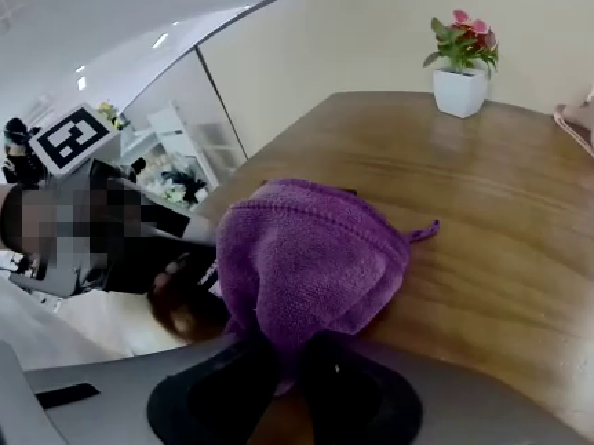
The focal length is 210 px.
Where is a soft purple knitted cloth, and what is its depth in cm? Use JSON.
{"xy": [312, 261], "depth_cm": 9.6}
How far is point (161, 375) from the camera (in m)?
0.06
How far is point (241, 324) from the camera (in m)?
0.11
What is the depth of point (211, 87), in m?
0.70
